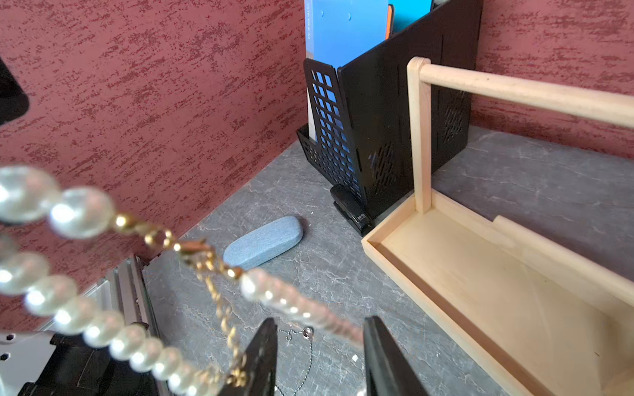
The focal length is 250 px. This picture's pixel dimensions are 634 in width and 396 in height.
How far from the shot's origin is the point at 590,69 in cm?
36.9

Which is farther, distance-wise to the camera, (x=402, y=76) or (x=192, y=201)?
(x=192, y=201)

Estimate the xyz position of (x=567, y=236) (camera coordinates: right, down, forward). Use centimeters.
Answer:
(35.4, 5.1, 35.2)

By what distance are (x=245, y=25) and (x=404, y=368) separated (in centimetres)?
69.4

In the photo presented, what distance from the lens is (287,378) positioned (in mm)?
353

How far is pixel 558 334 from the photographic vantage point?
29.0cm

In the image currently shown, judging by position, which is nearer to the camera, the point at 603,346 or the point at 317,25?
the point at 603,346

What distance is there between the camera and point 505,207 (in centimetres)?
40.7

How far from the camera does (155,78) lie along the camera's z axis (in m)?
0.516

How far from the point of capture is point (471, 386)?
289 mm

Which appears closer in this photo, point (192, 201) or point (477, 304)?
point (477, 304)

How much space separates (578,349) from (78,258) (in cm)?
85.9

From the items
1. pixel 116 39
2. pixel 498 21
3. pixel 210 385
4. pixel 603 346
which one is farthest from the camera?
pixel 116 39

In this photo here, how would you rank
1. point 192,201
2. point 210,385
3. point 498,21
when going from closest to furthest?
1. point 210,385
2. point 498,21
3. point 192,201

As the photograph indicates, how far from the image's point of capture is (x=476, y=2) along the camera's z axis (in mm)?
333

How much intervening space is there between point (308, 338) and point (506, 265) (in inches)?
11.70

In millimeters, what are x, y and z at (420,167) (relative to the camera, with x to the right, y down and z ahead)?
(153, -43, 369)

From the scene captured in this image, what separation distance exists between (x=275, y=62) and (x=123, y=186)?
45.9 cm

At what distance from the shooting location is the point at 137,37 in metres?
0.474

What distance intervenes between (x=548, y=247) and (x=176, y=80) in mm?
661

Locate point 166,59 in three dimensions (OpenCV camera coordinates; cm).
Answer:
(-31.1, -26.9, 51.5)

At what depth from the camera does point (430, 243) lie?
15.93 inches

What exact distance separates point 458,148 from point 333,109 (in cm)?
30.4
